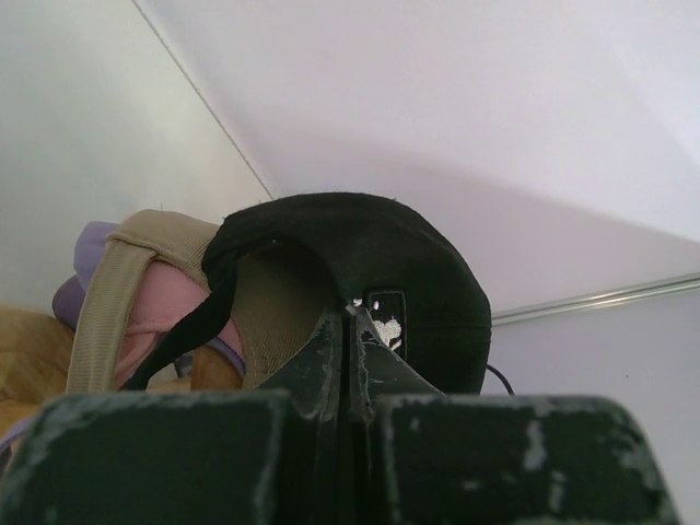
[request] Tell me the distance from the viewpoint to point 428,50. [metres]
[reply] 0.569 m
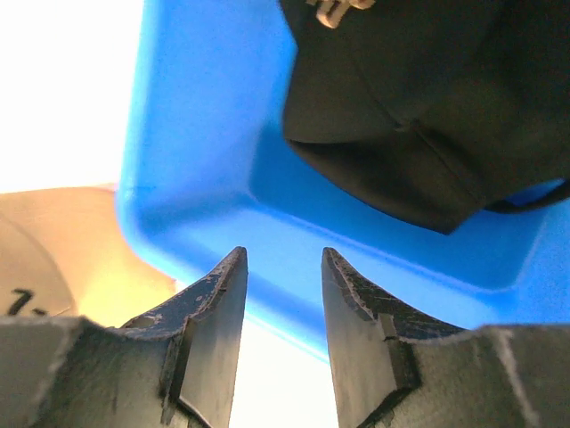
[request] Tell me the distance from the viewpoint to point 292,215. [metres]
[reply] 0.331 m
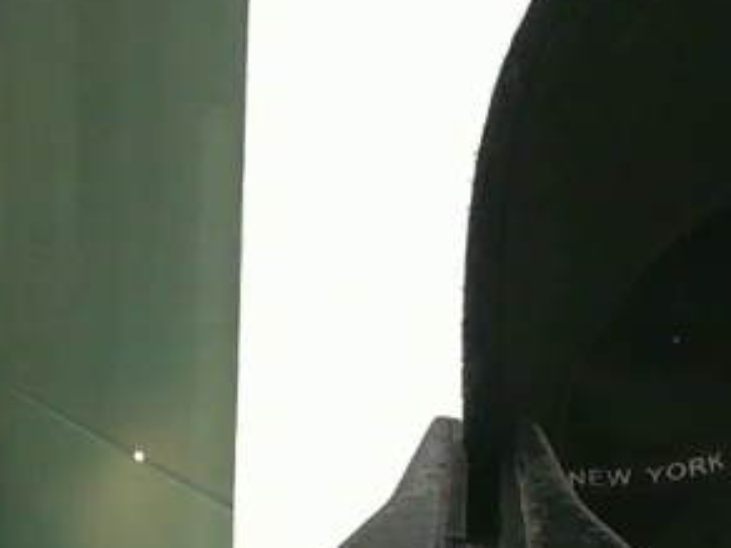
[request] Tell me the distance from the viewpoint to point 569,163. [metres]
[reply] 0.164 m
